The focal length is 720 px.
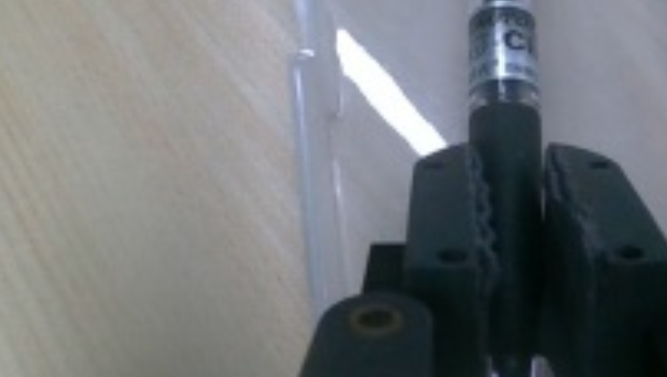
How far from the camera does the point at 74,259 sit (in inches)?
5.00

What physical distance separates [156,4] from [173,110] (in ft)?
0.080

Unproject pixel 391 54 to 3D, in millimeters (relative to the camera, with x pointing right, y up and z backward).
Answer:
(11, 25, -132)

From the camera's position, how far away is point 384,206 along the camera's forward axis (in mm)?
121

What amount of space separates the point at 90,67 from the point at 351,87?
5.0cm

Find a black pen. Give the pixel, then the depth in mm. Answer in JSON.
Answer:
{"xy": [506, 18], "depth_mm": 107}

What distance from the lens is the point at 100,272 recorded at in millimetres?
125

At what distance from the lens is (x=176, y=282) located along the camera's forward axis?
122 mm

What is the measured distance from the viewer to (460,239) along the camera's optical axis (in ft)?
0.258

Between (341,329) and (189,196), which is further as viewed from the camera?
(189,196)

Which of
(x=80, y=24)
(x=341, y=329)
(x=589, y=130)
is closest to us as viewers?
(x=341, y=329)

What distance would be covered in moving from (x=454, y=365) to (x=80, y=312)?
0.071m

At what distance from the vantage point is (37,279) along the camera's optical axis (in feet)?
0.416

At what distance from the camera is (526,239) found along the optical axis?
0.091m

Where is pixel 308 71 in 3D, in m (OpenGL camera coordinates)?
(-0.004, 0.022, -0.134)

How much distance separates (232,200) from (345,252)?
2.2cm

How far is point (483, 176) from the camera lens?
95mm
